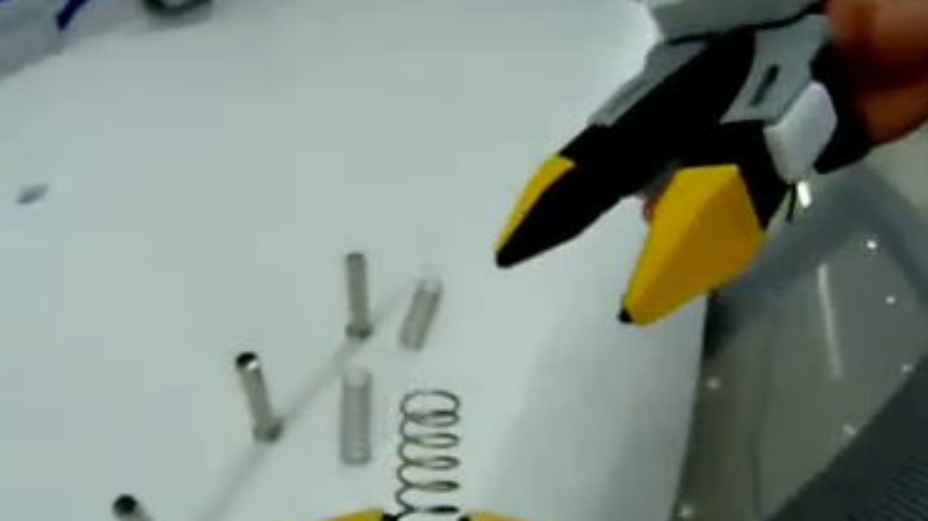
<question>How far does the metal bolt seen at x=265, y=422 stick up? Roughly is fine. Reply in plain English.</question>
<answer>I'd say 58 millimetres.</answer>
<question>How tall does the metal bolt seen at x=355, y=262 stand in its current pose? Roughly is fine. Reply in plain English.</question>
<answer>I'd say 56 millimetres.</answer>
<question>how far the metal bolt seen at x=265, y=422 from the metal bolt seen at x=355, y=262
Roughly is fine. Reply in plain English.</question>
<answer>97 millimetres</answer>
